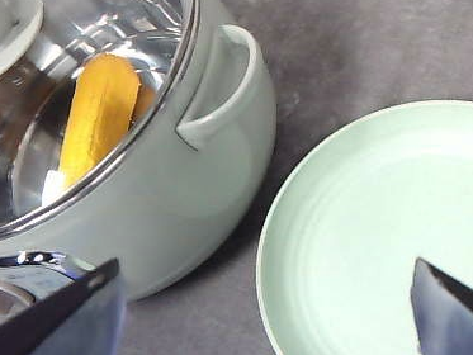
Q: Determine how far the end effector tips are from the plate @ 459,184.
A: Around 25.3 cm.
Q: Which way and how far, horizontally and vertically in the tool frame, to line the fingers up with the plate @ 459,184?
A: Right by 11.9 cm; down by 6.9 cm.
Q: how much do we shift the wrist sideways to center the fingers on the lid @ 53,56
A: Left by 17.7 cm.
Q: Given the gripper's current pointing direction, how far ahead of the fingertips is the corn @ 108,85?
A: Around 28.6 cm.
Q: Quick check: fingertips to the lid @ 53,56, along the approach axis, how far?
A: Around 36.0 cm.
